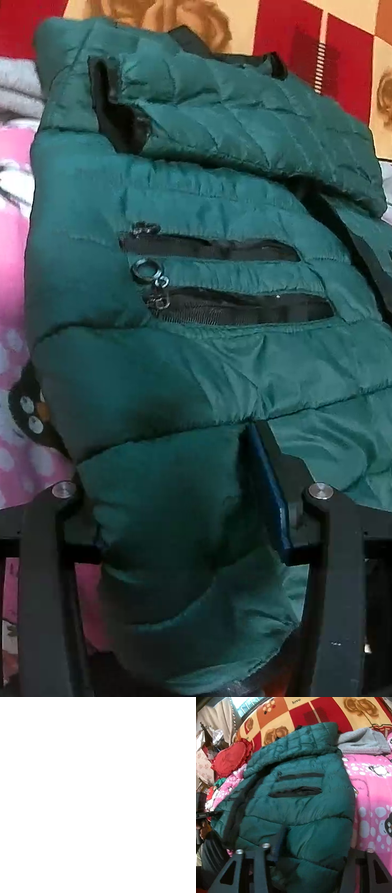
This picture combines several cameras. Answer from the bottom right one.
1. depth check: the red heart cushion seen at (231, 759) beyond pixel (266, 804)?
yes
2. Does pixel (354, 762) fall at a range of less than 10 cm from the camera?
no
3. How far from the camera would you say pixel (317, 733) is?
25.9 cm
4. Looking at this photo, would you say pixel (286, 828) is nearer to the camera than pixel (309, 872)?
no
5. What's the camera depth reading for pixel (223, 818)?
22.2 cm
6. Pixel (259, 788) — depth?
21.7 cm
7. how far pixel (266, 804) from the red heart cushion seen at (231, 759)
75.6 cm
